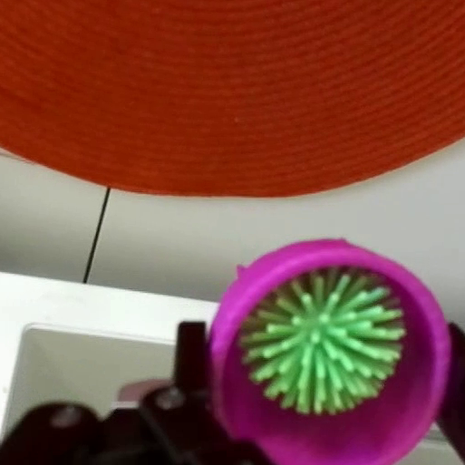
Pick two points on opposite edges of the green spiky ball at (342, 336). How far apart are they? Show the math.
Actual size ≈ 3.8 cm
Opposite edges: (246, 364), (400, 321)
Apparent size = √((400 - 246)² + (364 - 321)²) = 160 px
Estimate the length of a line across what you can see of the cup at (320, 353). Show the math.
Actual size ≈ 5.7 cm
Opposite edges: (231, 285), (425, 433)
Apparent size = √((425 - 231)² + (433 - 285)²) = 244 px
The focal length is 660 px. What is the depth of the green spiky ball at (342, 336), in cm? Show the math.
Distance = focal length · actual size / apparent size = 660 · 3.8 / 160 = 15.7 cm
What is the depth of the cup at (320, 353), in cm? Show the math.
Distance = focal length · actual size / apparent size = 660 · 5.7 / 244 = 15.4 cm
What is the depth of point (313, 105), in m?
0.29
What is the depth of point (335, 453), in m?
0.16
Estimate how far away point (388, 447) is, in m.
0.16
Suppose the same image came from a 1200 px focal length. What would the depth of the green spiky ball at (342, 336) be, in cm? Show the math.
Distance = focal length · actual size / apparent size = 1200 · 3.8 / 160 = 28.5 cm
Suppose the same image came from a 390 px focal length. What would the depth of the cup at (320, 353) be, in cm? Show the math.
Distance = focal length · actual size / apparent size = 390 · 5.7 / 244 = 9.1 cm
